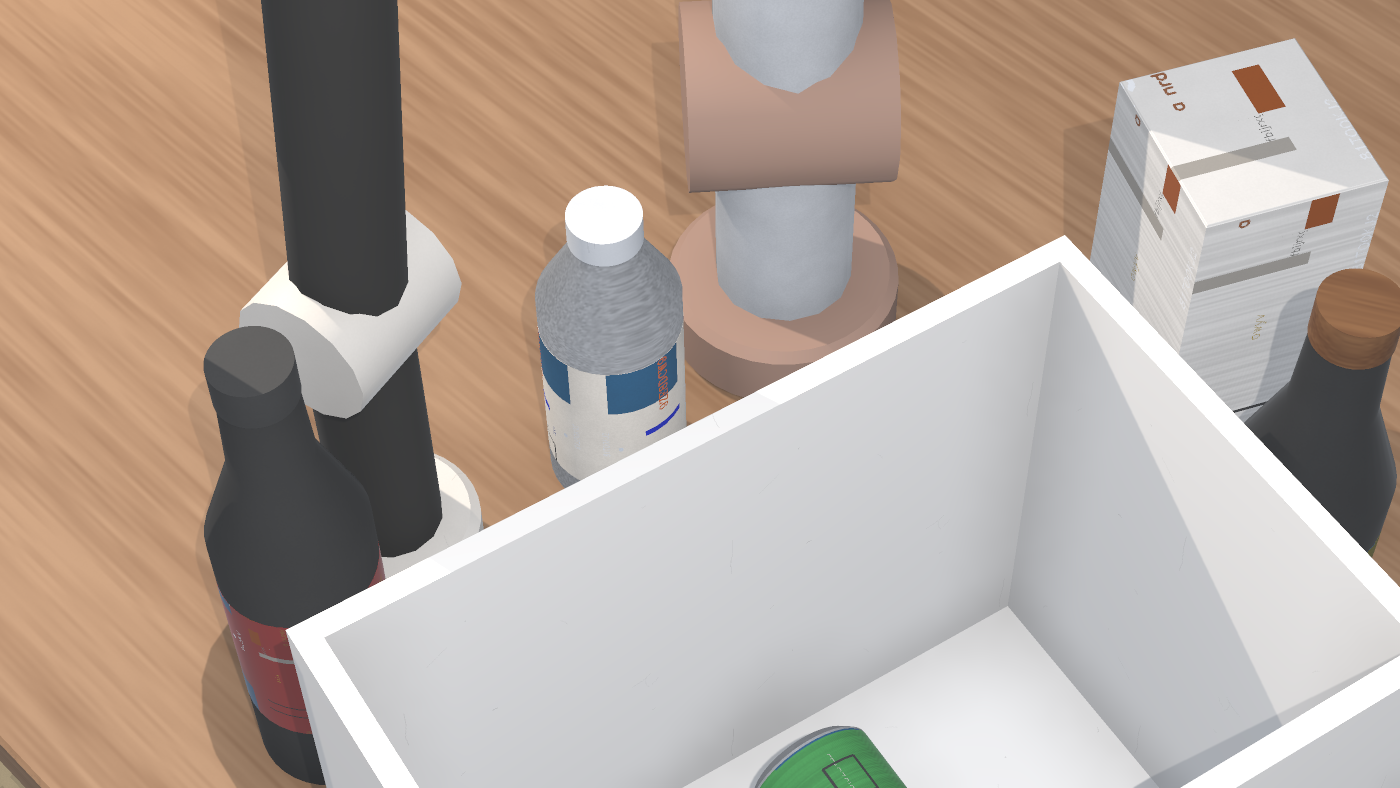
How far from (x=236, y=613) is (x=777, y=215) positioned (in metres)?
0.281

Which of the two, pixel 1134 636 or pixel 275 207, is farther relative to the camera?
pixel 275 207

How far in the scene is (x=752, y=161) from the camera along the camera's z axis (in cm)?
101.5

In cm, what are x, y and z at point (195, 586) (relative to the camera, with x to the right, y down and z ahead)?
(-21.0, 8.0, 107.1)

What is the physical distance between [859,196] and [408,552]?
0.295 meters

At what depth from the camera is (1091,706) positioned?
102.7 centimetres

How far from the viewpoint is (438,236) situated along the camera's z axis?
1.186 meters

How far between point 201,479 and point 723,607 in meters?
0.289

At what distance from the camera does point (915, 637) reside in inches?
40.51

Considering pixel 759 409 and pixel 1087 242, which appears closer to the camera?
pixel 759 409

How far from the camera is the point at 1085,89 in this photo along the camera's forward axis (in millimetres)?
1238

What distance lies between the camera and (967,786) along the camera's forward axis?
1.006m

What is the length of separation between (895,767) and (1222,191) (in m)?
0.261

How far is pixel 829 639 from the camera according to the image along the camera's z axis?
98.8 cm

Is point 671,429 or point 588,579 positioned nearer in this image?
point 588,579

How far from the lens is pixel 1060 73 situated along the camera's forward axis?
1245 mm

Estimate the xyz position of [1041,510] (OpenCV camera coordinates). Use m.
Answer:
(0.131, 0.045, 0.987)
